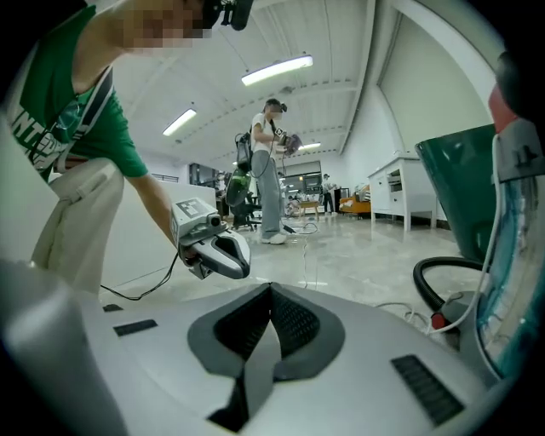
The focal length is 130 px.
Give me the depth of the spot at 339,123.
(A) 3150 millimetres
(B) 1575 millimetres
(A) 3150 millimetres
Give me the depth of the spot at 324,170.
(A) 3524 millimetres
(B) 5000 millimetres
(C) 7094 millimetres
(B) 5000 millimetres
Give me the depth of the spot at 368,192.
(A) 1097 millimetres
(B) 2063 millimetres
(B) 2063 millimetres
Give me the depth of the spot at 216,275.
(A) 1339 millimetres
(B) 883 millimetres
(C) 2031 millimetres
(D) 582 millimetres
(D) 582 millimetres
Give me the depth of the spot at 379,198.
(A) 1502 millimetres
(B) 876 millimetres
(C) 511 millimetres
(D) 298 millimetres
(A) 1502 millimetres
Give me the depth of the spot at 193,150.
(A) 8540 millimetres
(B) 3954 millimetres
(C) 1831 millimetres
(B) 3954 millimetres
